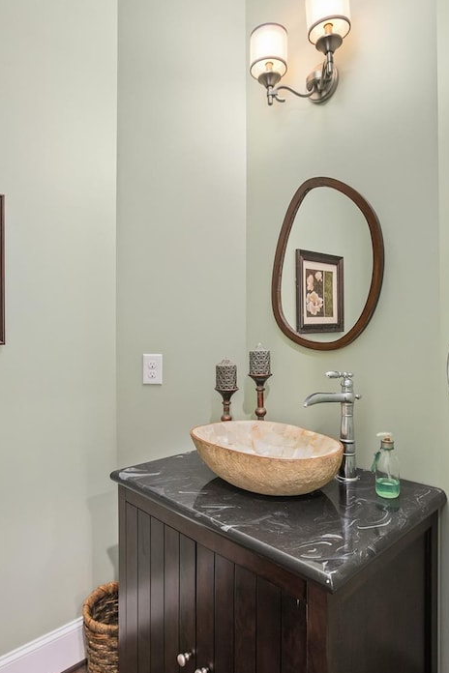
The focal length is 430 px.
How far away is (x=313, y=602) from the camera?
0.82 m

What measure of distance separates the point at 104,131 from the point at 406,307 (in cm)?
132

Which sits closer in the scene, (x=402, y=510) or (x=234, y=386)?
(x=402, y=510)

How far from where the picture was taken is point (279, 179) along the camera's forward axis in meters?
1.64

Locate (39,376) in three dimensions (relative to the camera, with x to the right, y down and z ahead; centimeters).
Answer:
(-67, 14, 155)

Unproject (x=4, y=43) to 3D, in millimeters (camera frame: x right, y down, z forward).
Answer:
(-748, -994, 1438)

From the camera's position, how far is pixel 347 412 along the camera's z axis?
126 centimetres

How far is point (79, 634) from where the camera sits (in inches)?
65.5

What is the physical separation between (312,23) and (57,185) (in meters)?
1.01

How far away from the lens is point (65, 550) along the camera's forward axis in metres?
1.63

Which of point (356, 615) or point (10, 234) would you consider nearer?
point (356, 615)

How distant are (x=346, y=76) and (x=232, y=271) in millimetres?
772

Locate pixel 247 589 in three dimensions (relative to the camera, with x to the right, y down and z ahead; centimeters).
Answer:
(5, 55, 95)

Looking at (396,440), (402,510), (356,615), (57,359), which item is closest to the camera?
(356,615)

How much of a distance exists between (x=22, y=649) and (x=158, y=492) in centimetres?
93

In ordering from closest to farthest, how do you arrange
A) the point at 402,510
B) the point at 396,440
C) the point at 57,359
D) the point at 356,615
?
the point at 356,615
the point at 402,510
the point at 396,440
the point at 57,359

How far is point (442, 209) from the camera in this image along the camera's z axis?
1188mm

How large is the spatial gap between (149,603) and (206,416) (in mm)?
692

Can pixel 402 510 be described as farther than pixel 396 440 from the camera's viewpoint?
No

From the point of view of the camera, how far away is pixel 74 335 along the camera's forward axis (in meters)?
1.64

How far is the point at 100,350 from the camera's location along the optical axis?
171 cm

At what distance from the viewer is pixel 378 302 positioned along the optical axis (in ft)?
4.41

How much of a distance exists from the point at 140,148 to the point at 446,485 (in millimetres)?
1583
